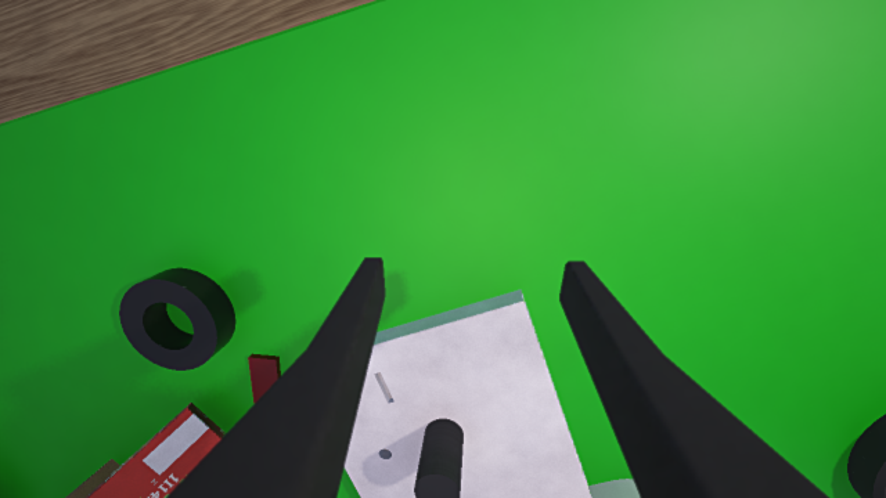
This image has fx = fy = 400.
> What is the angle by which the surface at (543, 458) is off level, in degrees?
0
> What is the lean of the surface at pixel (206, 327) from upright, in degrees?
89
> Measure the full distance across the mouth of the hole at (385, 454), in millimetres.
8
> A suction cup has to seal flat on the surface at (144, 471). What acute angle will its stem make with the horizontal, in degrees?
46
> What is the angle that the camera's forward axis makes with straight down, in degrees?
19
